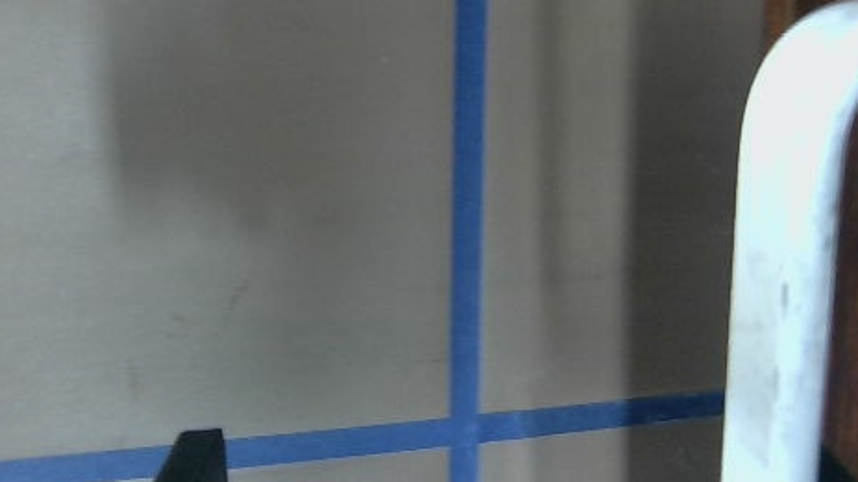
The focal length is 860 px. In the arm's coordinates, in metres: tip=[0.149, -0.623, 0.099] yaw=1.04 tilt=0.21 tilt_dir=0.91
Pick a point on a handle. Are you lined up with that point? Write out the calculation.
Handle: pixel (779, 279)
Going straight down, the gripper lands at: (385, 275)
Offset right in the picture ≈ 0.042 m
Offset up in the picture ≈ 0.036 m
Picture right, in the arm's axes = (cos(yaw), sin(yaw)) = (cos(1.04), sin(1.04)) = (0.506, 0.862)
Picture up, in the arm's axes = (-sin(yaw), cos(yaw)) = (-0.862, 0.506)
Move = offset right * picture right + offset up * picture up = 0.042 * (0.506, 0.862) + 0.036 * (-0.862, 0.506) = (-0.010, 0.054) m
Target = tip + move = (0.149, -0.623) + (-0.010, 0.054) = (0.139, -0.569) m
Distance to move = sqrt((-0.010)^2 + 0.054^2) = 0.055 m
Lined up (within 0.02 m)? 0.055 >= 0.02, so no
